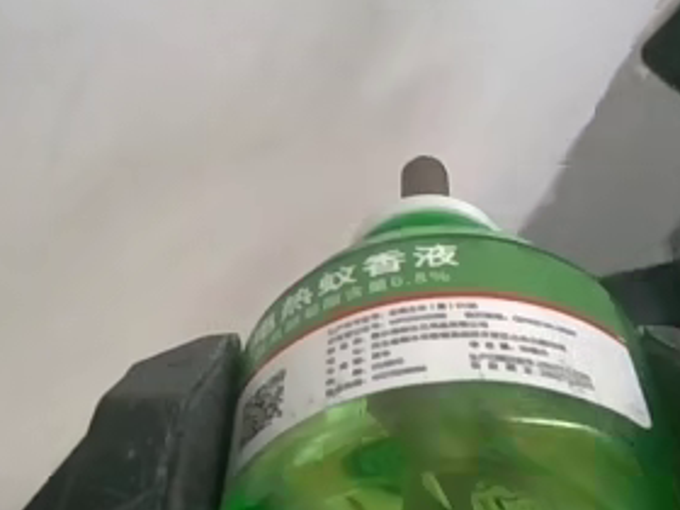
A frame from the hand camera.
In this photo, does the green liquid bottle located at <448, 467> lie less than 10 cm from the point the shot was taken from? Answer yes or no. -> Yes.
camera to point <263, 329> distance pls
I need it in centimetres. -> Around 9.5 cm.
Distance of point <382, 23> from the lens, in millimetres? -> Around 340 mm.
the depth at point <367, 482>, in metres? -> Around 0.078 m.
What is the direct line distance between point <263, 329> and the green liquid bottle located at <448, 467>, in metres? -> Around 0.026 m.
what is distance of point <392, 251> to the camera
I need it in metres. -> Around 0.092 m.
